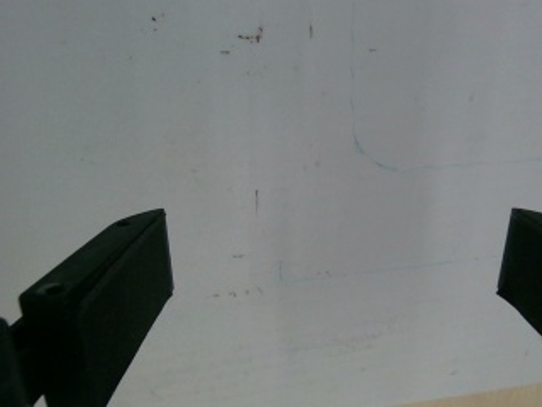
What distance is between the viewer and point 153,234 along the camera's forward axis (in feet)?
0.278

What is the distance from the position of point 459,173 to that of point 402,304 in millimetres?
103

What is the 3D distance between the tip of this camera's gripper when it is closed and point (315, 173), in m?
0.128

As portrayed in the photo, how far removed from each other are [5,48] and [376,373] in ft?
1.042

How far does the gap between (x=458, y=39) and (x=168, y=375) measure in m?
0.296

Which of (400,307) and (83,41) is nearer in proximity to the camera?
(83,41)

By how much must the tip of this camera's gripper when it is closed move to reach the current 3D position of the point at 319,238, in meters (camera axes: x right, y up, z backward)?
(0.015, -0.017, -0.136)

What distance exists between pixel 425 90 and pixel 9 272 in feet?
0.927

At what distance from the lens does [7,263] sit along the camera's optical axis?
0.236m

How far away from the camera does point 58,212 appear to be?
0.230 meters

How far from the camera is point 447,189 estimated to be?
0.806ft

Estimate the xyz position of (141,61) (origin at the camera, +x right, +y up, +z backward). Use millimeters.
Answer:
(-72, 79, -211)

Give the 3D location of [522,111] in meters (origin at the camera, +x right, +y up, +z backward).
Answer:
(0.171, 0.063, -0.236)

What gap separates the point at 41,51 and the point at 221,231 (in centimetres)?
13.9

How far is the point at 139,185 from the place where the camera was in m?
0.229

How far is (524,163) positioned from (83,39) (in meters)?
0.289

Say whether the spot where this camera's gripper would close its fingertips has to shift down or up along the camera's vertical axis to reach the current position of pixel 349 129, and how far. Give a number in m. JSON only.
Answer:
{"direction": "up", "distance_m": 0.053}

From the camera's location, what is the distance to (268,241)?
24.5 cm

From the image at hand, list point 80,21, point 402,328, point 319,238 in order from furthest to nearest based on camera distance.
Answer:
1. point 402,328
2. point 319,238
3. point 80,21

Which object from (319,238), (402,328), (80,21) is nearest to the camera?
(80,21)

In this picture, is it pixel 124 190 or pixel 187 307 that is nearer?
pixel 124 190

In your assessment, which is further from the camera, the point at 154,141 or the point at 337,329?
the point at 337,329

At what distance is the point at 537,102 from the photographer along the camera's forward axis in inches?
9.25

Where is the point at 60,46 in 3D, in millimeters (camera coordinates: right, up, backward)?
(-113, 85, -207)

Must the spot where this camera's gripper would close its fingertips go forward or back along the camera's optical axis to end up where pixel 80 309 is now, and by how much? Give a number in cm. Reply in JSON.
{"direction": "back", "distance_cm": 5.1}

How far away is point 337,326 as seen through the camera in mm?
266

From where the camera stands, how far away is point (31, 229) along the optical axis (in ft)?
0.760
